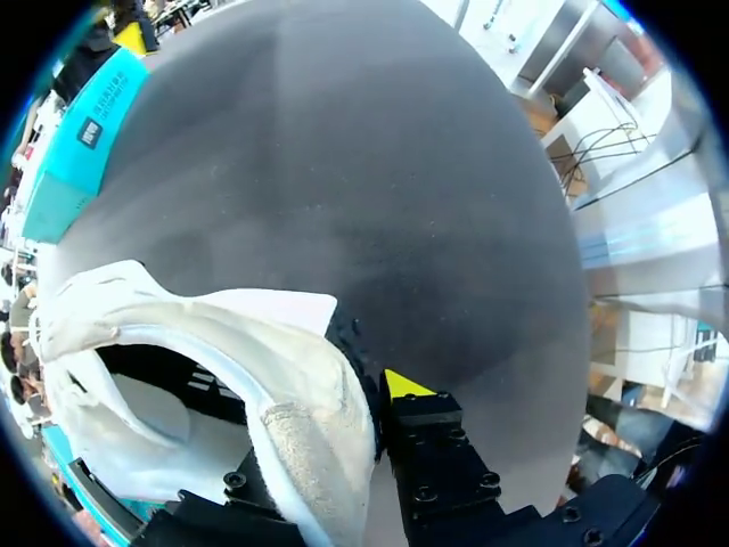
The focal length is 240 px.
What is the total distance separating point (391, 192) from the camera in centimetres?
18.7

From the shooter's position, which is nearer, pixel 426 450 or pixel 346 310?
pixel 426 450

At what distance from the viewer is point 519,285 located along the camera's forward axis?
0.181m

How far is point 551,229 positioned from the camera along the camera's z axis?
187 mm

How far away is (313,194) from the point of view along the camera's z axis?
18.6cm

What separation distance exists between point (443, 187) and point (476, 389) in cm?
17.4

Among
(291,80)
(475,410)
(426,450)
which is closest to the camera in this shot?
(426,450)

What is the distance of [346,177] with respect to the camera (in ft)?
0.615

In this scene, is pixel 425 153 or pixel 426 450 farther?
pixel 425 153

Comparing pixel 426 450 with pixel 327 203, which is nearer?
pixel 426 450

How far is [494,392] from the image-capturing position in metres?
0.173

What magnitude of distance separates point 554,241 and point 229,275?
30.7 centimetres

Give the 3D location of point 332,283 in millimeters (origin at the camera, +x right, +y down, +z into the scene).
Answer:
(-23, 3, 180)

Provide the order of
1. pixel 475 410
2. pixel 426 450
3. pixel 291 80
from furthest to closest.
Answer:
pixel 291 80, pixel 475 410, pixel 426 450

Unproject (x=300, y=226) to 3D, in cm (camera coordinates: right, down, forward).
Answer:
(-4.9, -4.1, 18.3)

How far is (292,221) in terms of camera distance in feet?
0.602

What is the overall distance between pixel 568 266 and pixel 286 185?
0.944 feet

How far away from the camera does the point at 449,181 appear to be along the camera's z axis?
7.42 inches

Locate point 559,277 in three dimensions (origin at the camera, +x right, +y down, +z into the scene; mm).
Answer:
(198, -1, 182)

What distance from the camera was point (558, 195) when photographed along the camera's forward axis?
0.625 ft

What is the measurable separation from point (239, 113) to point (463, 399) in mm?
361

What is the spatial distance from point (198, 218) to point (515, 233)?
293mm

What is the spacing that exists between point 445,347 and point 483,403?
0.228 ft
